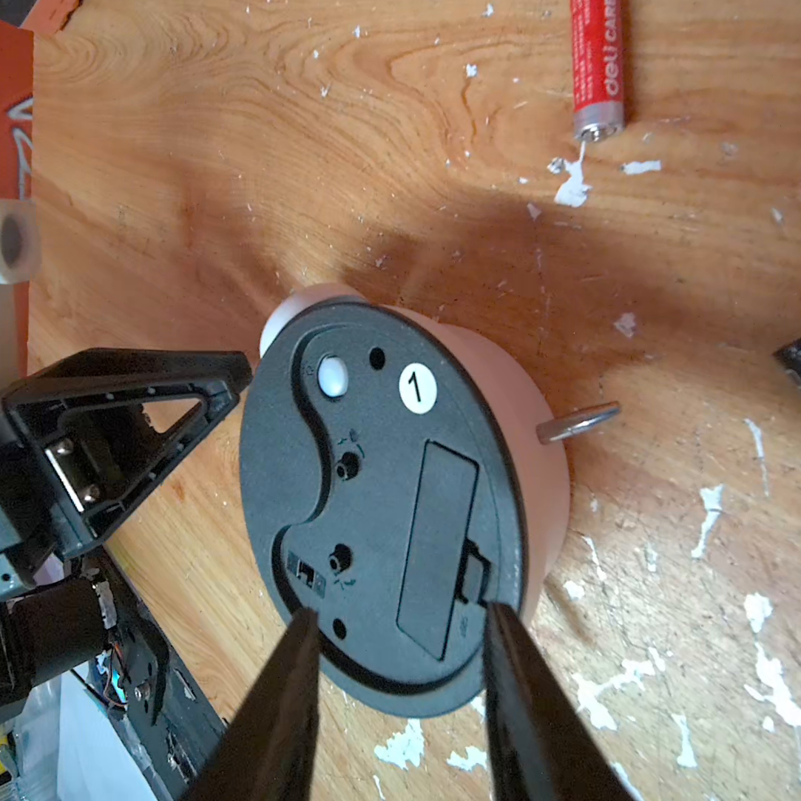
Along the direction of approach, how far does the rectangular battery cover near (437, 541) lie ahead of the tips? approximately 3.8 centimeters
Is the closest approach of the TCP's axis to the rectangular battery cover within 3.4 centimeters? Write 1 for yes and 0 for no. 1
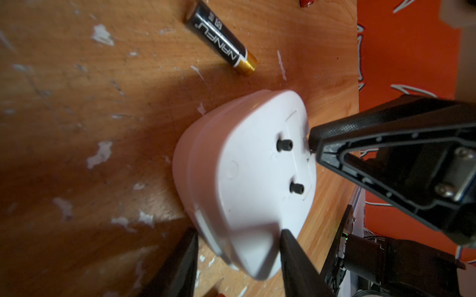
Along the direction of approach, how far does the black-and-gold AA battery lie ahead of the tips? approximately 4.5 centimeters
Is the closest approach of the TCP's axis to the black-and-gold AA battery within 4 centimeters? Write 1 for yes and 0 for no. 0
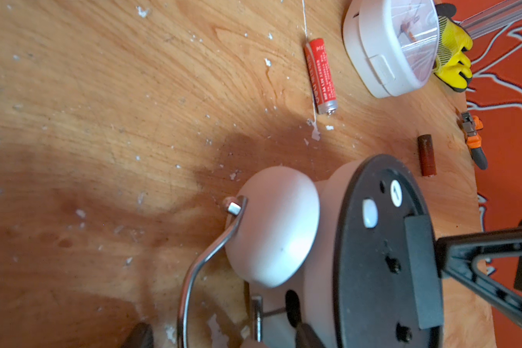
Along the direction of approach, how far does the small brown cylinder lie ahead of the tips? approximately 23.9 centimeters
